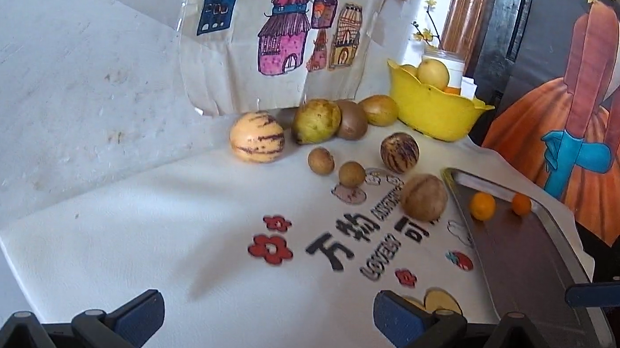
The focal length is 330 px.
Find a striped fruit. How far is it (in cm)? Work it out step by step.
Location: (257, 139)
Edge pixels: (230, 136), (284, 136)
Apparent span = 284 − 230 = 54 px
Real span ≈ 5.1 cm
Distance = focal length × real span ÷ apparent span = 330 × 5.1 ÷ 54 = 31.2 cm
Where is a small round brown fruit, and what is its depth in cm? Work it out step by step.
Location: (321, 161)
Edge pixels: (321, 147), (321, 175)
Apparent span = 175 − 147 = 28 px
Real span ≈ 2.8 cm
Distance = focal length × real span ÷ apparent span = 330 × 2.8 ÷ 28 = 33.0 cm
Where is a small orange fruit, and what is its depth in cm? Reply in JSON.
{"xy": [483, 204], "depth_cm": 32.1}
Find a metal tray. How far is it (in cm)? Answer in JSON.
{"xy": [530, 262], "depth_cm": 28.2}
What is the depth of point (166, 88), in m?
0.251
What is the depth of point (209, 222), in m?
0.238
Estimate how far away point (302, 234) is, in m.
0.250
